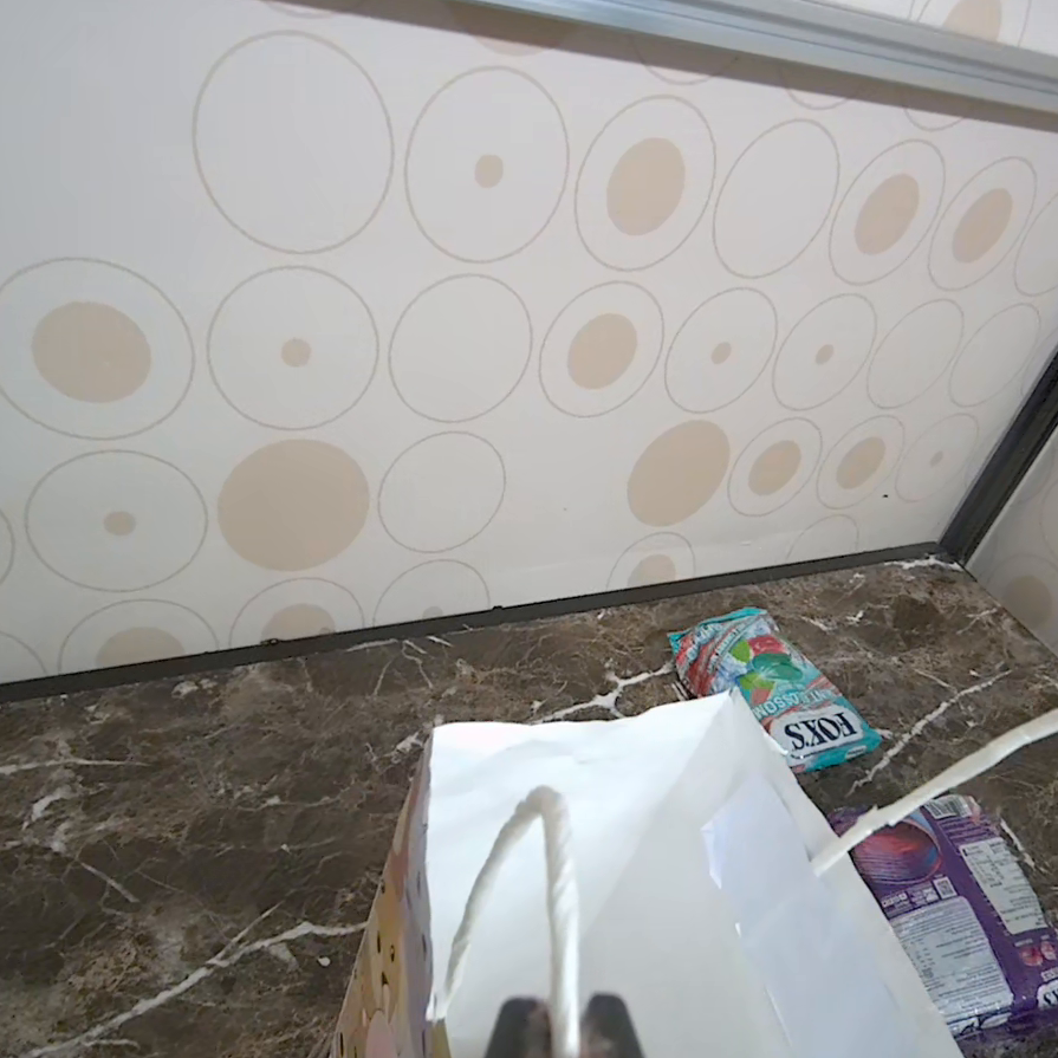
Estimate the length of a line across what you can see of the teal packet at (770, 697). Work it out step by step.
True size ~ 14.3 cm
Opposite edges: (702, 623), (831, 764)
Apparent size = sqrt((831 - 702)**2 + (764 - 623)**2) = 191 px
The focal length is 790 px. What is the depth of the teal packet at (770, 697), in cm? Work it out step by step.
Depth = focal length * true size / apparent size = 790 * 14.3 / 191 = 59.1 cm
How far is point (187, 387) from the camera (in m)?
0.484
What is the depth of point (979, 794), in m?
0.643
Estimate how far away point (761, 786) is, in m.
0.245
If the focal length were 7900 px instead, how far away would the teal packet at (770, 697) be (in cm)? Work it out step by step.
Depth = focal length * true size / apparent size = 7900 * 14.3 / 191 = 591.5 cm
